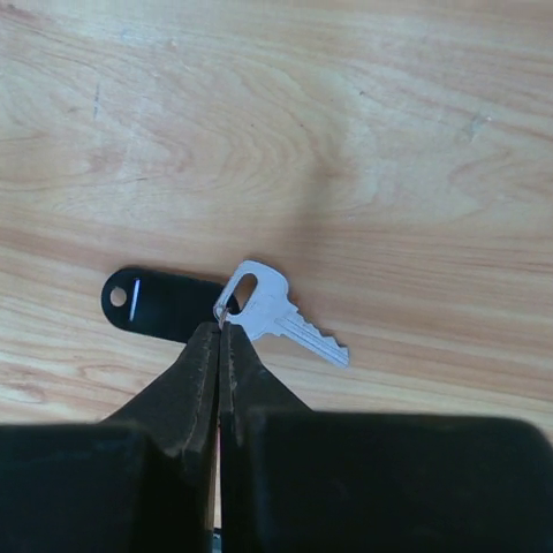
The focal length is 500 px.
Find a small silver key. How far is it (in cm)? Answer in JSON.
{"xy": [270, 316], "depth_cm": 17.0}
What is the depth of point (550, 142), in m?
0.135
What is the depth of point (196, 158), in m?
0.152
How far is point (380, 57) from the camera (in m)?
0.132
